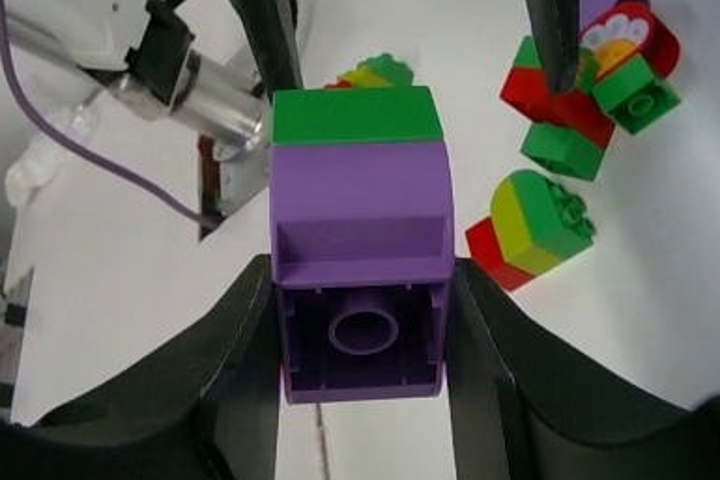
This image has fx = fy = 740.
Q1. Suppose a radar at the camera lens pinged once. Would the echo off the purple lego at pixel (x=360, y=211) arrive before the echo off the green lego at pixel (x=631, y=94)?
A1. Yes

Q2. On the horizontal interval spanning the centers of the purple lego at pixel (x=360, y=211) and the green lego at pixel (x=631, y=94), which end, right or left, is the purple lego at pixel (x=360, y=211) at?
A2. Left

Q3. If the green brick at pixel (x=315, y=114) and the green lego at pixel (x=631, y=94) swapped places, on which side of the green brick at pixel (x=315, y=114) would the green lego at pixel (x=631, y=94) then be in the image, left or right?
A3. Left

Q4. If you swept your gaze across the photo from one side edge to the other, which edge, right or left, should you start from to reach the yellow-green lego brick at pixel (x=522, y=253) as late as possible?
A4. Left

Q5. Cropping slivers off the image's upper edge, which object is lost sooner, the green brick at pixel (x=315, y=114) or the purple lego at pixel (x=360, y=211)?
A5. The green brick

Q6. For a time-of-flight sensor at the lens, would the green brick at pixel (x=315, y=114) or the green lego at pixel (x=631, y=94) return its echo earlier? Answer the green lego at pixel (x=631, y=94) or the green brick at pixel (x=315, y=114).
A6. The green brick

